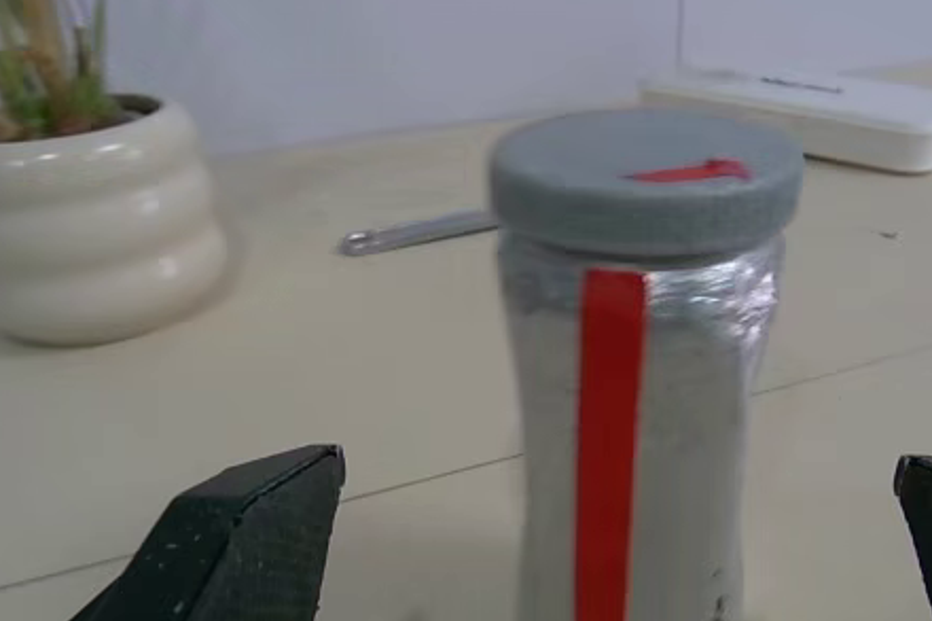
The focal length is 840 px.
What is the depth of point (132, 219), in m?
0.328
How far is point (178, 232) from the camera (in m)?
0.341
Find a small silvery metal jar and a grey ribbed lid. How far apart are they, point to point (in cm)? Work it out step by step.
Small silvery metal jar: at (642, 217), depth: about 11.8 cm
Grey ribbed lid: at (562, 189), depth: about 12.0 cm
Offset in the image plane: about 1.2 cm
Depth offset = 12.0 - 11.8 = 0.2 cm
Total distance = sqrt(offset in the image plane^2 + depth offset^2) = sqrt(1.2^2 + 0.2^2) = 1.2 cm
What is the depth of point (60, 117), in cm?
33.6
